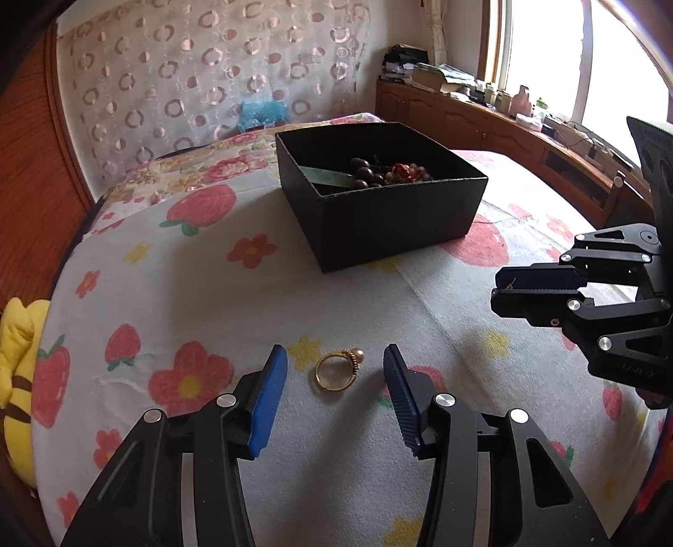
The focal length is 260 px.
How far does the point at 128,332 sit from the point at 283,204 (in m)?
0.165

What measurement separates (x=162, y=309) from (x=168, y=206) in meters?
0.145

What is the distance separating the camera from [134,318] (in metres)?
0.140

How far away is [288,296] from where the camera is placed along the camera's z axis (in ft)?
0.506

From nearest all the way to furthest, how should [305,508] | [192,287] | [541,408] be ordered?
[305,508] → [541,408] → [192,287]

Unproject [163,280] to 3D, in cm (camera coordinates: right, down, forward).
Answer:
(-12.8, -0.5, 16.2)

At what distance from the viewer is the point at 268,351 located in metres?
0.131

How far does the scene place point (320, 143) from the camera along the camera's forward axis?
0.695 feet

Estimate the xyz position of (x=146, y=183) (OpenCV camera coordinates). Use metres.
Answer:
(-0.808, -0.438, 0.817)

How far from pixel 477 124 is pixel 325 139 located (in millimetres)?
1435

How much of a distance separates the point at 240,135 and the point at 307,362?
135.0cm

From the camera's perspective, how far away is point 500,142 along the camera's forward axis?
1.018 meters

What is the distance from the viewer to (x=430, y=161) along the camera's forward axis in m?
0.200

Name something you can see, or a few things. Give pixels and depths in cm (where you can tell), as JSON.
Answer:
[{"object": "box", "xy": [391, 227], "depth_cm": 15.3}, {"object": "bed", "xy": [210, 303], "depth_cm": 15.0}, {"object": "ring", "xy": [337, 373]}]

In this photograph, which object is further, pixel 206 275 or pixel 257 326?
pixel 206 275

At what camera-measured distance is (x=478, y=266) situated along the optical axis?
6.81 inches

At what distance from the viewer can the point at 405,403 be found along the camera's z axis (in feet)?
0.270

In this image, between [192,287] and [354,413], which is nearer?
[354,413]
